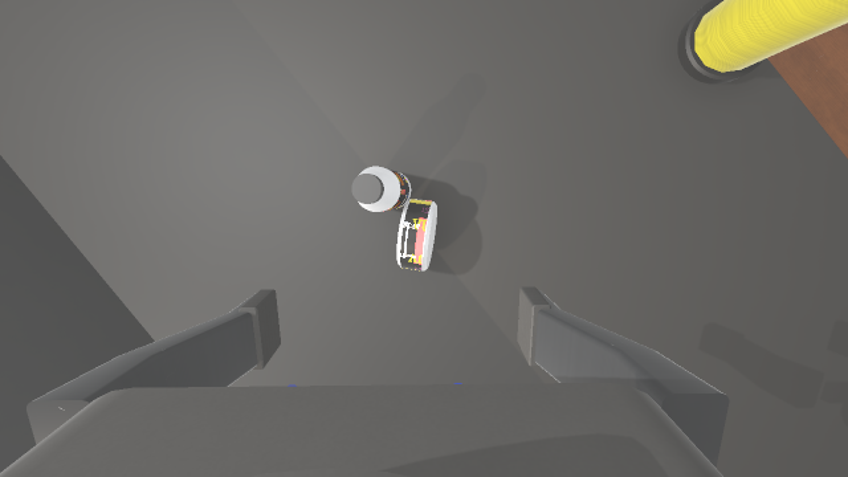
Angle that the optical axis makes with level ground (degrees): 81
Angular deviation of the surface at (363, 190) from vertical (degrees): 90
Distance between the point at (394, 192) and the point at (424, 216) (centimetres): 4
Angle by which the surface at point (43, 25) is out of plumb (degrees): 90
